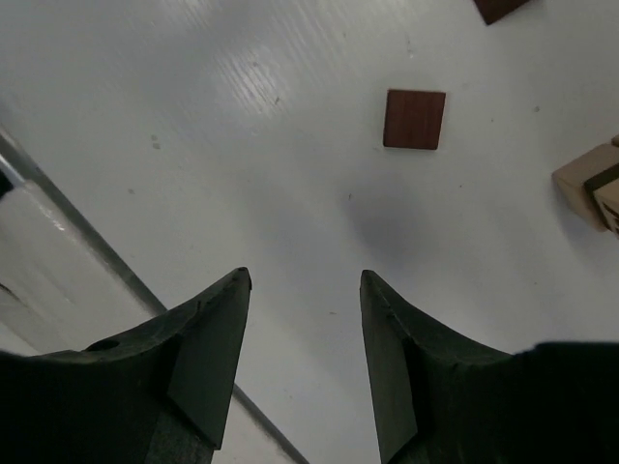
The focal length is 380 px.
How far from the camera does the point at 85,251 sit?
276 mm

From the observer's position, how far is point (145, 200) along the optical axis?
0.842 feet

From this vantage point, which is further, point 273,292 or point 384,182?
point 273,292

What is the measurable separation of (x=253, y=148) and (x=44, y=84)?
0.448 ft

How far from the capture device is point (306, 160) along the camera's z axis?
0.232 m

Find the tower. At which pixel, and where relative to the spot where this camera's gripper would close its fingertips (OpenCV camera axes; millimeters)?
(592, 188), offset (136, -38, 29)

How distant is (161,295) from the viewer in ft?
0.944

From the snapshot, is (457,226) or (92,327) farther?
(92,327)

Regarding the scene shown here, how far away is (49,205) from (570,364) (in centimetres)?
31.4

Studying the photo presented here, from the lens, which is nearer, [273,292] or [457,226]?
[457,226]

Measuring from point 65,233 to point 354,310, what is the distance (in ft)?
0.706

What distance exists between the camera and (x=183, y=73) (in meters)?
0.220

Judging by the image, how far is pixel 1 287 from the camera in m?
0.303

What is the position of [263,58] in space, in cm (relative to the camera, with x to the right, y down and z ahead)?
(-3.0, -9.6, 21.1)

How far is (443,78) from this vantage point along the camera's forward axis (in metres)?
0.203

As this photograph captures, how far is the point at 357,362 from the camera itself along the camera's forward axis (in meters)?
0.290

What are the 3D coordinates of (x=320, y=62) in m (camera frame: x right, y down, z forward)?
(0.002, -0.092, 0.208)

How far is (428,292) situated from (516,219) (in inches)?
2.84
